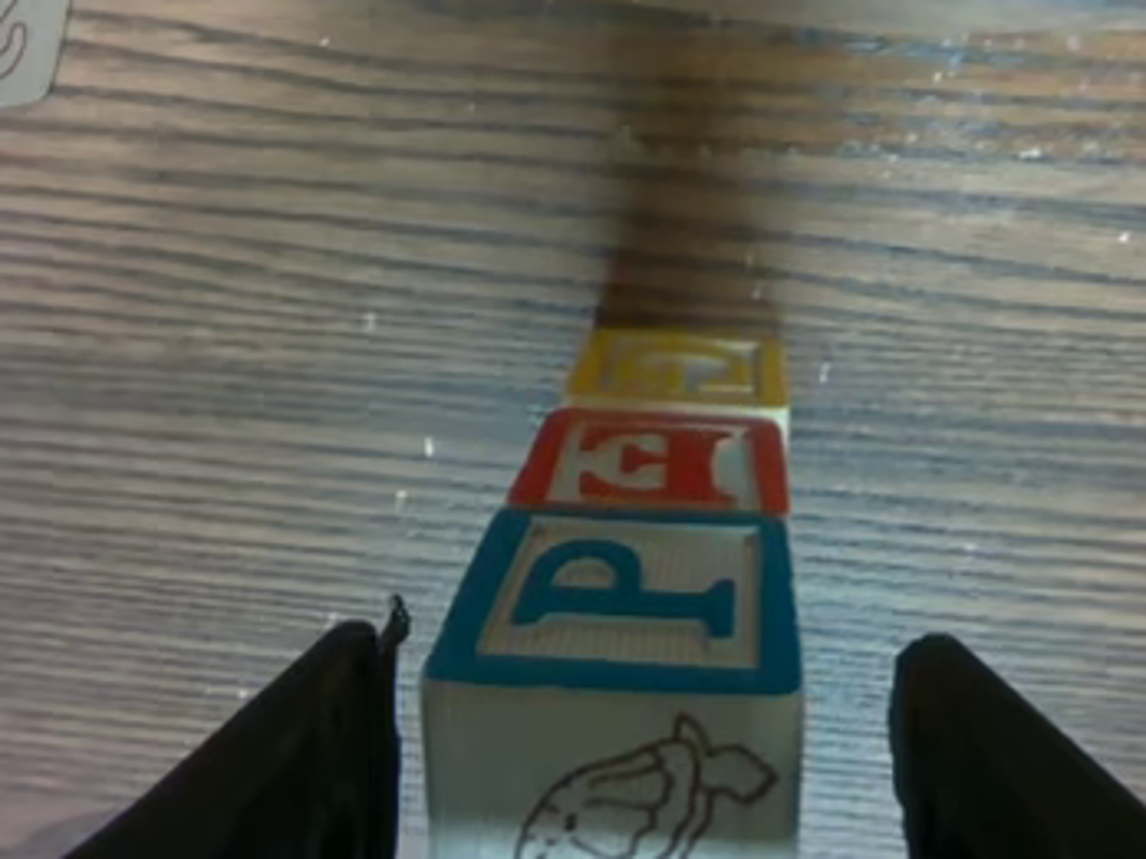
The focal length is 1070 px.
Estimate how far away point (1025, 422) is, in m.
0.167
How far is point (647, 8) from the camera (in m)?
0.154
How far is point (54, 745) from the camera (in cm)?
19.7
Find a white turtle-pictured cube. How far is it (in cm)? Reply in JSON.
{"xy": [610, 666], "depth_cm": 8.3}
